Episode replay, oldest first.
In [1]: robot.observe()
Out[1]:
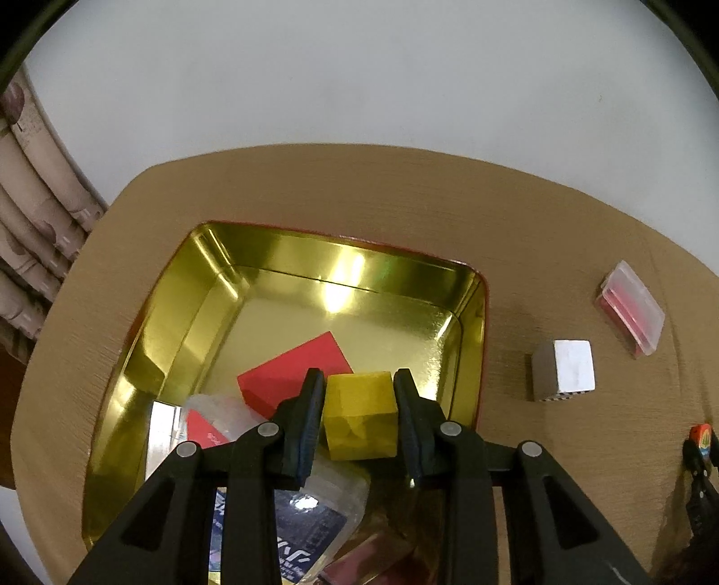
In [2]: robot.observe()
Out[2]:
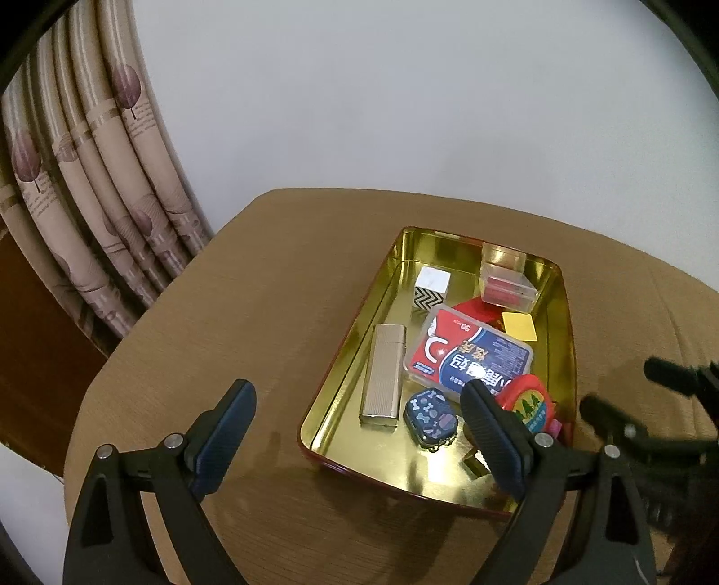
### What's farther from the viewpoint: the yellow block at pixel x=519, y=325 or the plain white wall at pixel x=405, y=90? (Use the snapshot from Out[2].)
That's the plain white wall.

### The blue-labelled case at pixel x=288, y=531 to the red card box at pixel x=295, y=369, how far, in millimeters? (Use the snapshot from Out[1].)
Around 78 mm, point to point.

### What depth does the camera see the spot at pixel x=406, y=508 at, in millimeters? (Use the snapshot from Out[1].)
It's roughly 108 mm from the lens.

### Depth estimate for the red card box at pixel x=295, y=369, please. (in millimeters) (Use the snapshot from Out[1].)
131 mm or so.

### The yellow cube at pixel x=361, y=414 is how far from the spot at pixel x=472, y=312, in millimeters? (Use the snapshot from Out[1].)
That's roughly 76 mm.

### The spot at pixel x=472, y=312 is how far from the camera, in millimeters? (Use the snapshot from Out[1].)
About 133 mm.

